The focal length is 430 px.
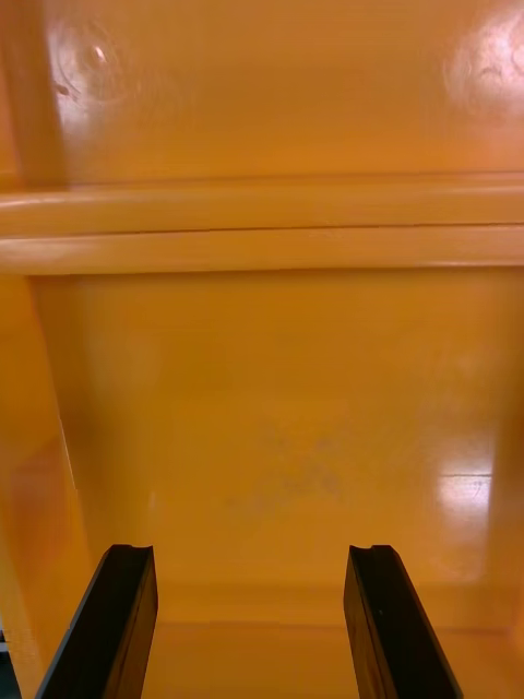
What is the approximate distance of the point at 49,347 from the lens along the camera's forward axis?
0.246 m

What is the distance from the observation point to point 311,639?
0.993 ft

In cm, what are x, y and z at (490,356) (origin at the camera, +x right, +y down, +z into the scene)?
(13.2, 0.4, 23.8)

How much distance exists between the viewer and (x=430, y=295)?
0.228 m

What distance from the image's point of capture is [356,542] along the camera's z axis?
28.4 cm

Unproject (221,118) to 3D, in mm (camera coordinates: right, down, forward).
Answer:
(-15, -109, 203)

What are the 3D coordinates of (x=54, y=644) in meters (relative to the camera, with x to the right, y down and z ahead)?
(-0.120, 0.179, 0.257)

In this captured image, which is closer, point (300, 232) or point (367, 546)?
point (300, 232)

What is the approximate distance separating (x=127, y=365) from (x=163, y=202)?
0.386 ft

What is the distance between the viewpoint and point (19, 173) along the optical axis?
0.212 meters

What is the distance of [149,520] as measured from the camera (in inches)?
11.22

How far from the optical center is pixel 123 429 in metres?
0.263

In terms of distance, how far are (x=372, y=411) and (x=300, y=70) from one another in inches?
7.07

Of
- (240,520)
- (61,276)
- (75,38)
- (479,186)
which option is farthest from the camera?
(240,520)

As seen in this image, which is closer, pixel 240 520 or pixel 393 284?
pixel 393 284

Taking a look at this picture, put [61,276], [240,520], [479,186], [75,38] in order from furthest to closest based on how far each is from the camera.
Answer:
1. [240,520]
2. [61,276]
3. [75,38]
4. [479,186]

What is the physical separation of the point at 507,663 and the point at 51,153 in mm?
418

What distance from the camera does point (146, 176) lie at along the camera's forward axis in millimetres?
213

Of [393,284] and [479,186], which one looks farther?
[393,284]

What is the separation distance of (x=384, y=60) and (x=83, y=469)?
27.8 centimetres

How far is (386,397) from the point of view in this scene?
24.8 centimetres

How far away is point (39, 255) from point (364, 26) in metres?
0.170

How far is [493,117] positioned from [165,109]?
0.504 feet
